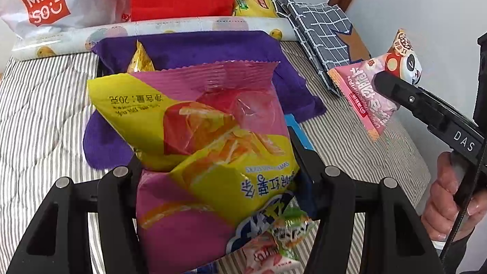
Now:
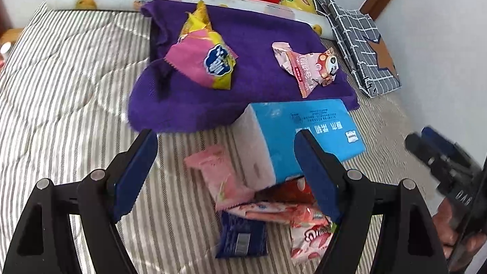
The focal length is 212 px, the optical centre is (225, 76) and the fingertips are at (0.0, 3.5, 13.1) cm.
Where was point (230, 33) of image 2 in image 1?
[179, 57]
